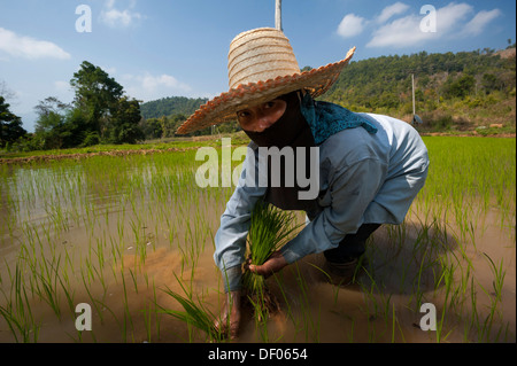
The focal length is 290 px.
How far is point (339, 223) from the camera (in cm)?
68.8
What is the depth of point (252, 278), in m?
0.740
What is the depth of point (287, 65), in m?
0.692
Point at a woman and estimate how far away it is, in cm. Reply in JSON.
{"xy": [344, 160], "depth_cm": 64.5}
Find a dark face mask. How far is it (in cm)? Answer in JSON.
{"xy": [282, 139], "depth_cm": 65.1}
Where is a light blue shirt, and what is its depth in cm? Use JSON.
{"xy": [342, 192], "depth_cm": 66.3}
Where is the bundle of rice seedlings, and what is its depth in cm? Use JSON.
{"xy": [262, 249], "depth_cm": 73.3}
